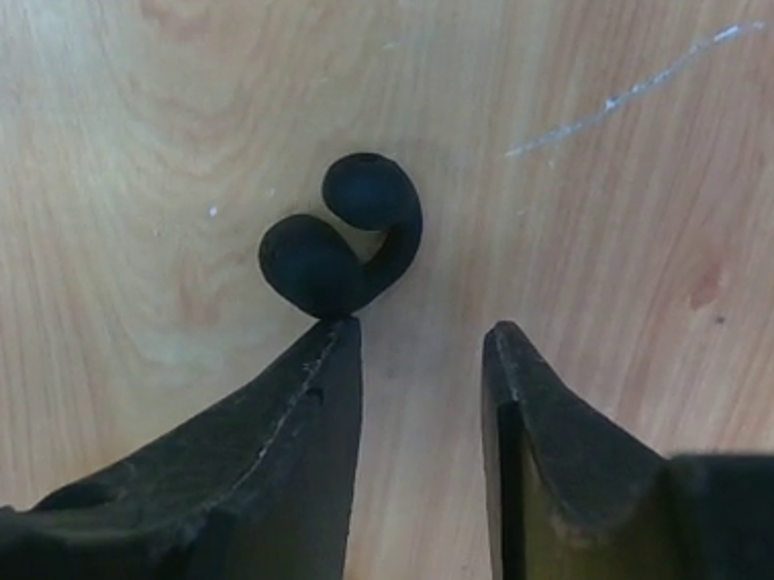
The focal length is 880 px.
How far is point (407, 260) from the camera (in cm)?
14.5
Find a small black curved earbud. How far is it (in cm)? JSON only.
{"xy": [313, 272], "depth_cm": 13.9}
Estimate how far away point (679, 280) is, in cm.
16.0
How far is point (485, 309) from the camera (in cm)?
15.5
